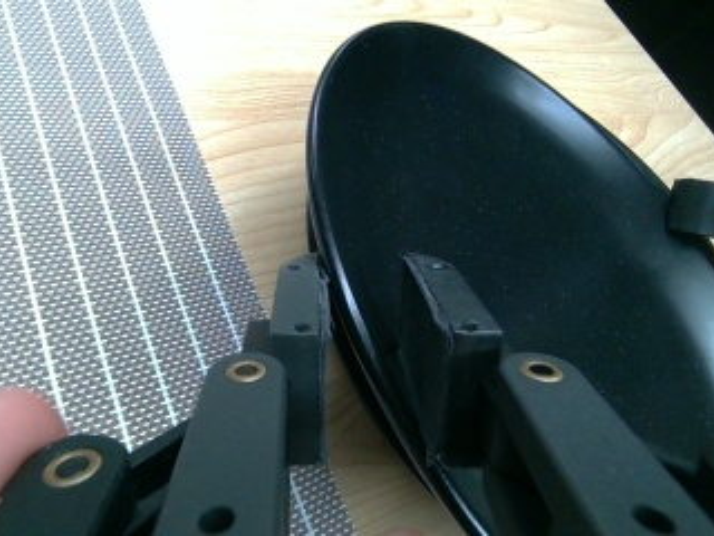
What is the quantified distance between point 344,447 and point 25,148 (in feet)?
0.450

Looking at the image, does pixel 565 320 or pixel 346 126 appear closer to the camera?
pixel 346 126

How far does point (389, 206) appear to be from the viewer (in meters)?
0.170

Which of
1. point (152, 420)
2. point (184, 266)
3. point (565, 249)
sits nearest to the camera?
point (152, 420)

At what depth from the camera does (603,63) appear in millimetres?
420

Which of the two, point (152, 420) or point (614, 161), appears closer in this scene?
point (152, 420)

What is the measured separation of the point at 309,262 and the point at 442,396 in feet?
0.130

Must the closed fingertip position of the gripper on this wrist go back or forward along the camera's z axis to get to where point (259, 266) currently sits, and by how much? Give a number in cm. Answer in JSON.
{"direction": "forward", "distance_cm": 5.2}

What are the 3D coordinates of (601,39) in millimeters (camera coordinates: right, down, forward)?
(217, -205, 447)

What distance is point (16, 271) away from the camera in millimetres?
127

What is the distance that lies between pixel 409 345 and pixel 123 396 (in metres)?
0.081

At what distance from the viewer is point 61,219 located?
139 millimetres

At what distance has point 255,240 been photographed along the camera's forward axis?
17.1cm

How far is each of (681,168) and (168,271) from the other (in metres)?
0.402

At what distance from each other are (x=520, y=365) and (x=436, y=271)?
1.17 inches

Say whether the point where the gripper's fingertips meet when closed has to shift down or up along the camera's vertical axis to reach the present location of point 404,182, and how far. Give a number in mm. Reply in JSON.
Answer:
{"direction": "up", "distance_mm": 39}

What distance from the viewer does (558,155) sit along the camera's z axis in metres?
0.232

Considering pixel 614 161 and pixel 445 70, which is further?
pixel 614 161

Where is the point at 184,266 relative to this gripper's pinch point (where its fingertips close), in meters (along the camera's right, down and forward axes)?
(-0.057, -0.008, 0.038)

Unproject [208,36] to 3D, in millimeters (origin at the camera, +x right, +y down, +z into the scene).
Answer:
(-65, -101, 207)

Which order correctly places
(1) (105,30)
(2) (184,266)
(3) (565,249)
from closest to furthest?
1. (2) (184,266)
2. (1) (105,30)
3. (3) (565,249)

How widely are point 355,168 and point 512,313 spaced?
0.081 m

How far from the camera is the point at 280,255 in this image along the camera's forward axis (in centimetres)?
17.3

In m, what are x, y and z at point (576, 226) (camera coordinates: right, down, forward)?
(0.099, -0.019, 0.226)

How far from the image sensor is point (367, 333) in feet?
0.319

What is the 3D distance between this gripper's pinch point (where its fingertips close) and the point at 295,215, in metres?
0.080

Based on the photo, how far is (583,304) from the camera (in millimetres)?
208
